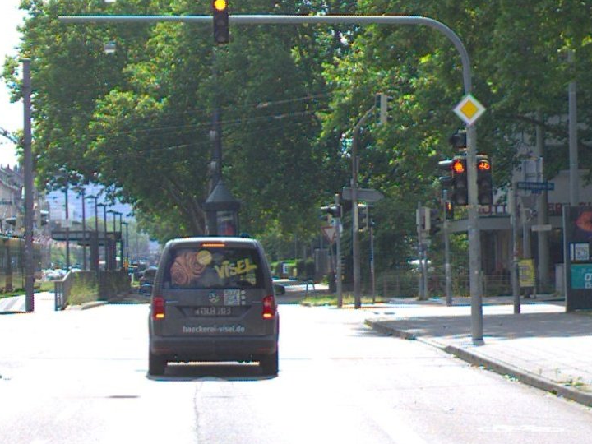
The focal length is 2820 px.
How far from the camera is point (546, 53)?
61712mm

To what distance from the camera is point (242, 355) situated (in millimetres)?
37241

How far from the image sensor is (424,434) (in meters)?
24.9

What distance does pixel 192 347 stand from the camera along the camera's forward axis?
37.0m
